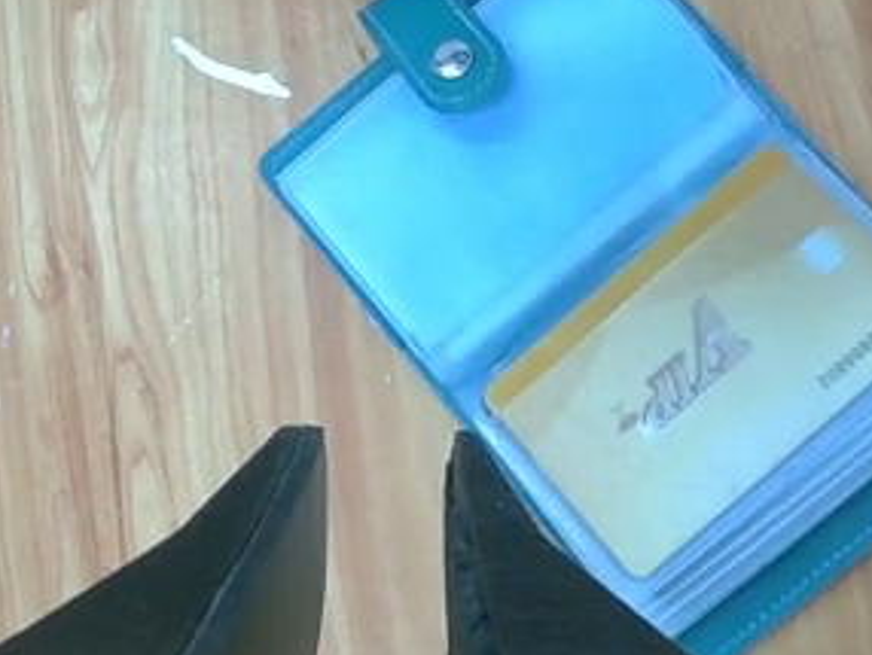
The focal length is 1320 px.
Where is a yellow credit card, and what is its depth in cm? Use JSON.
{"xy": [766, 312], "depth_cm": 28.0}
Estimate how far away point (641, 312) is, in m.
0.287
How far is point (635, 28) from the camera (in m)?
0.297
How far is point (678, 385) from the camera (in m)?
0.281
